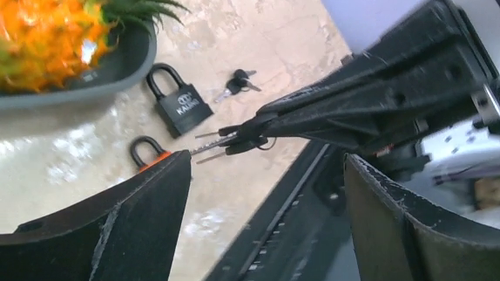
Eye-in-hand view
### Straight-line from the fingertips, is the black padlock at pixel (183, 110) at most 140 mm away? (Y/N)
N

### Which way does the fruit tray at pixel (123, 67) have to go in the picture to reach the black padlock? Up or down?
down

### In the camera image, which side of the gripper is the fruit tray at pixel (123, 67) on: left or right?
left

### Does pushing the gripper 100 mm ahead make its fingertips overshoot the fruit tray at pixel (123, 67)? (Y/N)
N

